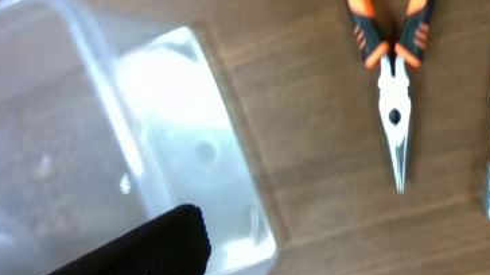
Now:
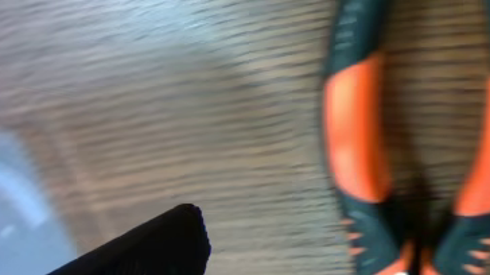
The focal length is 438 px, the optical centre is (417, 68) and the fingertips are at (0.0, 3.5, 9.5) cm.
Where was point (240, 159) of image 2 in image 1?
[304, 24]
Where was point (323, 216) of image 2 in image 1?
[347, 47]
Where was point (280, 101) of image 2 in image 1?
out of view
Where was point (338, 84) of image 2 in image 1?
out of view
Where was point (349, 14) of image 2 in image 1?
out of view
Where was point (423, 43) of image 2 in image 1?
out of view
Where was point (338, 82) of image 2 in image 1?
out of view
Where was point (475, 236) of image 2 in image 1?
[416, 24]
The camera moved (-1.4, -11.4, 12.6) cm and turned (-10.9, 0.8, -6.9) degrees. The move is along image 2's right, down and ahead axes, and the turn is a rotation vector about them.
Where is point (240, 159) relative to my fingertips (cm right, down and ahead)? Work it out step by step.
Same point in image 1: (304, 24)
Lens distortion: small
With the camera's turn undone = (304, 24) rotated by (10.9, -0.8, 6.9) degrees = (304, -78)
Disparity in y = -78 - 159 = -237 px
Pixels from centre = -78 - 68 = -146 px
Depth = (focal length * move down - pixels from centre * move ahead) / disparity = (438 * (-11.4) - (-146) * 12.6) / (-237) = (-4993.2 - (-1839.6)) / (-237) = -3153.6 / (-237) = 13.3 cm
Right of the camera = (x - centre x) * depth / focal length = (240 - 417) * 13.3 / 438 = -5.4 cm
Down from the camera = (y - centre y) * depth / focal length = (159 - 68) * 13.3 / 438 = 2.8 cm
Offset = (right, down, depth) - fingertips = (-5.4, 2.8, 13.3) - (0.0, 3.5, 9.5) = (-5.4, -0.7, 3.8) cm
Would the fingertips close on that exact spot? no
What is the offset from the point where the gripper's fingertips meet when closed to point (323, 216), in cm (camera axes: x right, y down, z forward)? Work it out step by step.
Same point in image 1: (347, 47)
Lens distortion: small
With the camera's turn undone = (347, 47) rotated by (10.9, -0.8, 6.9) degrees = (347, -47)
Disparity in y = -47 - 216 = -263 px
Pixels from centre = -47 - 68 = -115 px
Depth = (focal length * move down - pixels from centre * move ahead) / disparity = (438 * (-11.4) - (-115) * 12.6) / (-263) = (-4993.2 - (-1449)) / (-263) = -3544.2 / (-263) = 13.5 cm
Right of the camera = (x - centre x) * depth / focal length = (323 - 417) * 13.5 / 438 = -2.9 cm
Down from the camera = (y - centre y) * depth / focal length = (216 - 68) * 13.5 / 438 = 4.6 cm
Offset = (right, down, depth) - fingertips = (-2.9, 4.6, 13.5) - (0.0, 3.5, 9.5) = (-2.9, 1.1, 4.0) cm
Would the fingertips close on that exact spot? no
